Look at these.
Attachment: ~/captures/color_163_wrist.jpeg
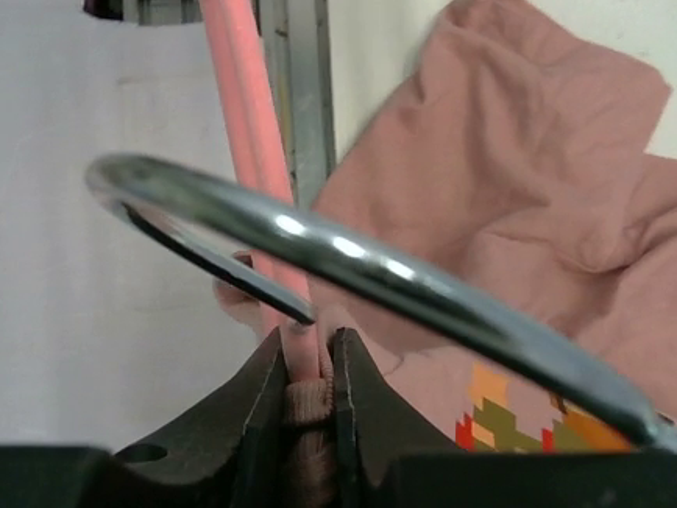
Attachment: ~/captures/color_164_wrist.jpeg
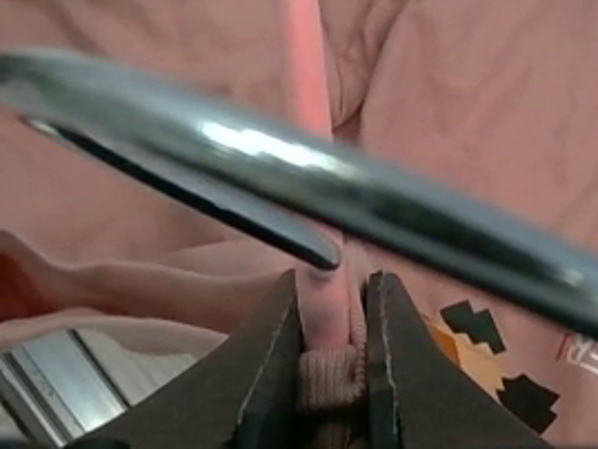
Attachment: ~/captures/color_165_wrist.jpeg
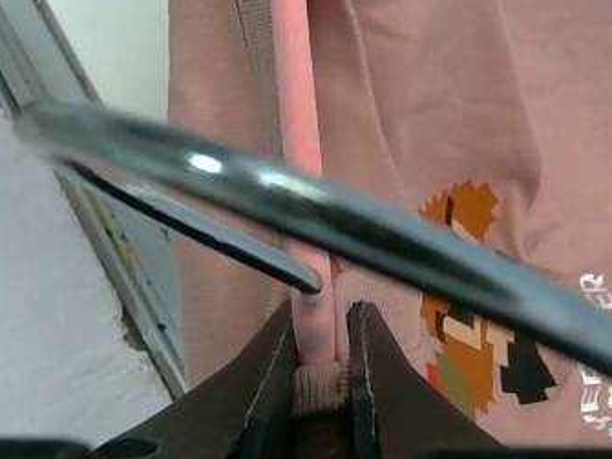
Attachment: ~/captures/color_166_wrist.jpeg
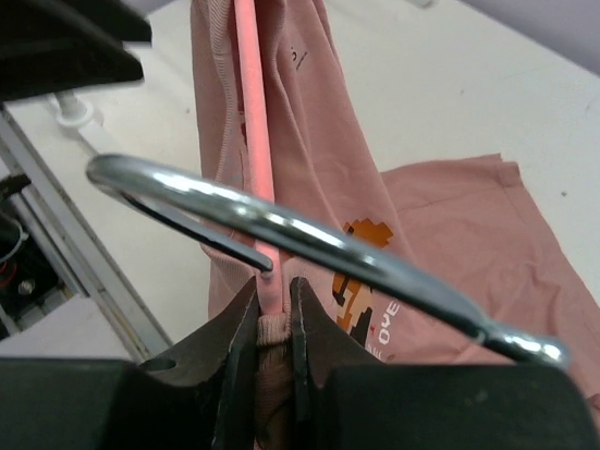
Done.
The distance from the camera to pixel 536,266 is 48.6 cm.
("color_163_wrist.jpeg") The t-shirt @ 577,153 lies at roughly 38.9 cm from the camera.
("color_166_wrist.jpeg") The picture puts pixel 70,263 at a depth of 53.4 cm.
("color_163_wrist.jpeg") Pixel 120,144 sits 40.9 cm from the camera.
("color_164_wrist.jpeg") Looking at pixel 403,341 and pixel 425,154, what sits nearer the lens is pixel 403,341.
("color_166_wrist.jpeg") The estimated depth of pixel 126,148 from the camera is 61.3 cm.
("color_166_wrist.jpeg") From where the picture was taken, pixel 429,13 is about 72.6 cm away.
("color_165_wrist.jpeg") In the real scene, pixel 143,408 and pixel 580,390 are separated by 23.0 cm, point to point.
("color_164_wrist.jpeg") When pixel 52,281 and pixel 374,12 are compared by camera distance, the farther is pixel 374,12.
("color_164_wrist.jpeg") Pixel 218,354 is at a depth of 10.6 cm.
